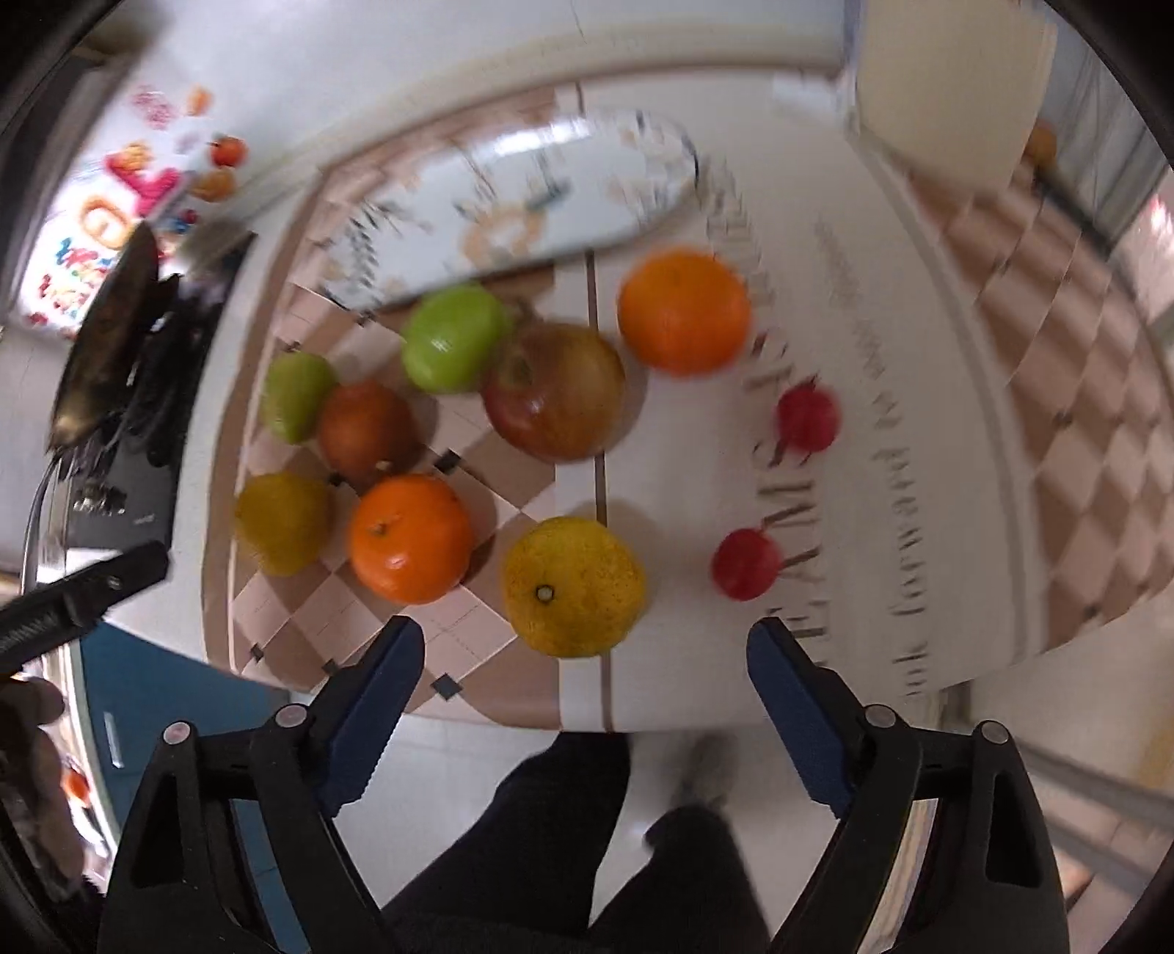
Where in 3D space is the speckled yellow citrus, relative to the camera? Use the camera axes x right, y down, z forward and give the answer in cm. -> -0.3, 3.0, 15.9
